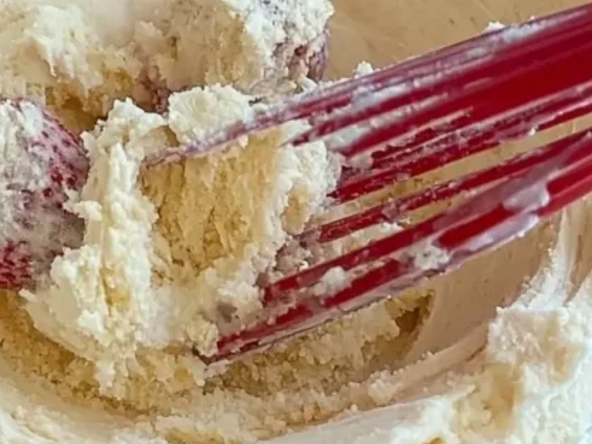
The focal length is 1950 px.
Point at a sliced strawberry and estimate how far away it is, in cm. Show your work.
Location: (19, 196)
Opposite edges: (3, 287), (36, 102)
Apparent size = sqrt((36 - 3)^2 + (287 - 102)^2) = 188 px
Physical size ≈ 3.0 cm
Depth = focal length * physical size / apparent size = 1950 * 3.0 / 188 = 31.1 cm
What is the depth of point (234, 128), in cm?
30.2
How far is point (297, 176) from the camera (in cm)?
30.3
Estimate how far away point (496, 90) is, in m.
0.280
